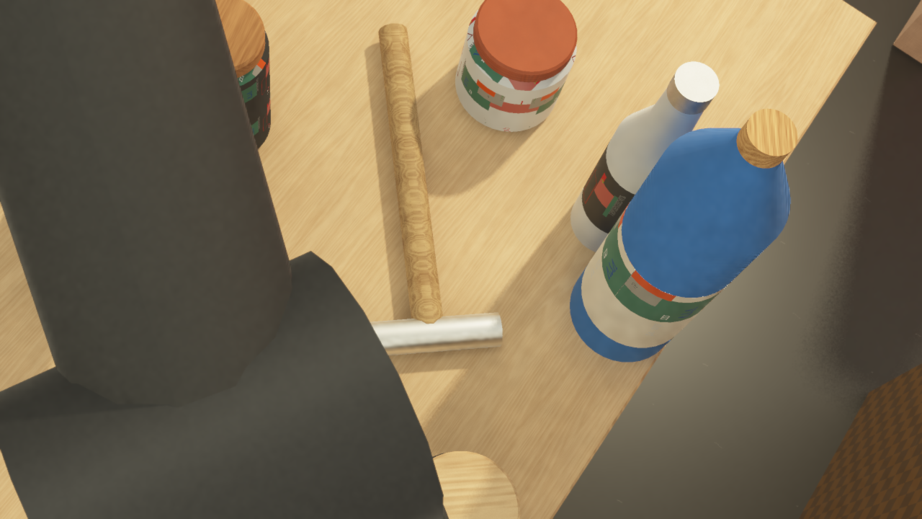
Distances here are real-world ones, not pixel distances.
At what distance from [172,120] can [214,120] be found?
0.01 meters

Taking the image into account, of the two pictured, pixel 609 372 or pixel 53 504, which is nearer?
pixel 53 504

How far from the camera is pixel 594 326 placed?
2.912 feet

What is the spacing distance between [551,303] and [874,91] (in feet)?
3.61

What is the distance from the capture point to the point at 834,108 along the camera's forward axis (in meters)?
1.79

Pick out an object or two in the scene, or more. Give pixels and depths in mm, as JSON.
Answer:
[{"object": "hammer", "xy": [418, 225], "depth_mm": 910}]

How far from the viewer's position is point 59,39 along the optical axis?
32.4cm

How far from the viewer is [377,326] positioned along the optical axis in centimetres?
87.6

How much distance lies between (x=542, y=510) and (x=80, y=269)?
58.6 centimetres

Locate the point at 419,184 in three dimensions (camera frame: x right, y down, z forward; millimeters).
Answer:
(-33, -60, 924)

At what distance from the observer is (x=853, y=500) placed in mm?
1390

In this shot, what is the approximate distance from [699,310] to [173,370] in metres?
0.54

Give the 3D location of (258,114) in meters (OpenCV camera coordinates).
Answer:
(-0.155, -0.111, 0.884)

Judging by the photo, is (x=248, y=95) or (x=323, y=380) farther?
(x=248, y=95)

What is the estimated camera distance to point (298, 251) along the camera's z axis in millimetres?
915

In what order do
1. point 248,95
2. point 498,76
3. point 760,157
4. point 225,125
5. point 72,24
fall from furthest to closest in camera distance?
1. point 498,76
2. point 248,95
3. point 760,157
4. point 225,125
5. point 72,24

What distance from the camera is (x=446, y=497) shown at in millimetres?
756

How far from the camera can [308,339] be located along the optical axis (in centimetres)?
36.1
